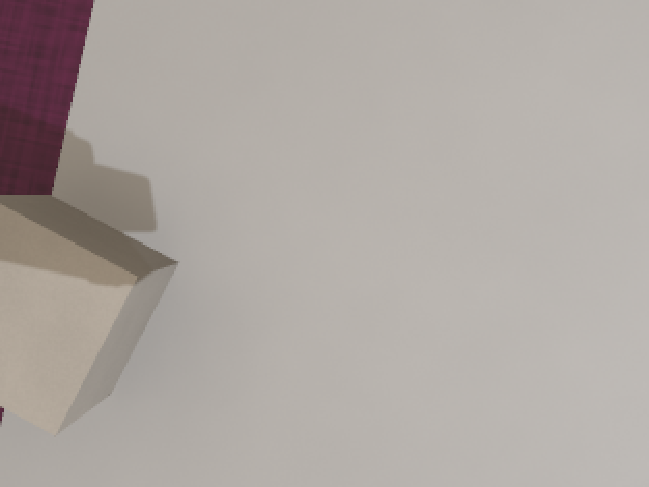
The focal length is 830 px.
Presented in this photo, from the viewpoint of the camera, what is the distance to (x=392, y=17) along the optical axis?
0.734ft

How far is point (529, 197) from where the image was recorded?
22.5 centimetres

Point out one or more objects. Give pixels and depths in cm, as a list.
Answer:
- block [40, 307]: 19.2 cm

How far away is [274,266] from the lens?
23.0 cm

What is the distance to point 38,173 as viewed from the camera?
23.2 cm

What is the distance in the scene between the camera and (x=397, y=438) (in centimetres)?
23.0

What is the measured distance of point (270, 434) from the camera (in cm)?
23.2

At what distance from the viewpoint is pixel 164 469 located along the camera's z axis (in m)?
0.234
